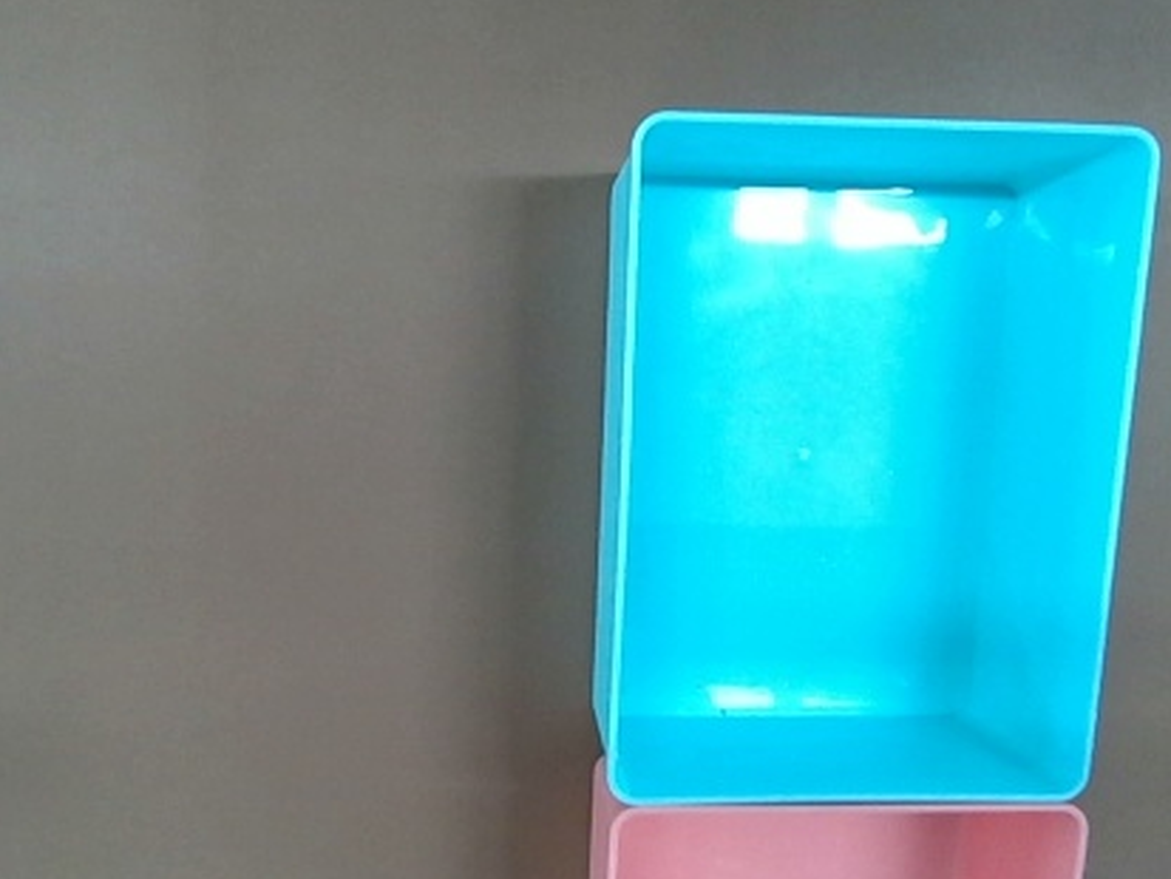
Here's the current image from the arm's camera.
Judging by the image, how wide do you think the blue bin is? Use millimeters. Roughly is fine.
247
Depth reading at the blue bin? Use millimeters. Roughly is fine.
599
